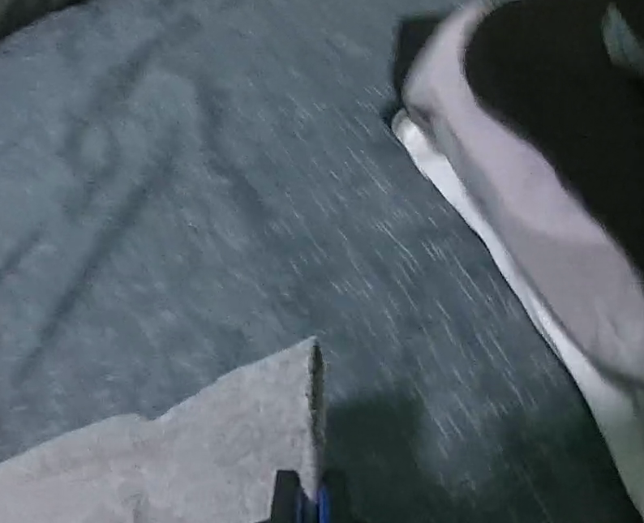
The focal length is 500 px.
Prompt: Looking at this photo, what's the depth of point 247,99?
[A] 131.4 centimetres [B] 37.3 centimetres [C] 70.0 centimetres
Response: [B] 37.3 centimetres

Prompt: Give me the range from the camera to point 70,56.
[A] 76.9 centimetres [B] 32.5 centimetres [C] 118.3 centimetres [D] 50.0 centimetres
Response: [D] 50.0 centimetres

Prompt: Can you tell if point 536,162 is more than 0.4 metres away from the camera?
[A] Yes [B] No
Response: [B] No

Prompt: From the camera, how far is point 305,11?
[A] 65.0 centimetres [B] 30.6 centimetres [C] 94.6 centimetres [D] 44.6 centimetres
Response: [D] 44.6 centimetres

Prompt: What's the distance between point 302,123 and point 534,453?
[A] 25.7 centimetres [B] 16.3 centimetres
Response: [A] 25.7 centimetres

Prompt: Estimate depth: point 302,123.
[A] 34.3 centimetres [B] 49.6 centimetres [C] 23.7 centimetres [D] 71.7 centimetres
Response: [A] 34.3 centimetres

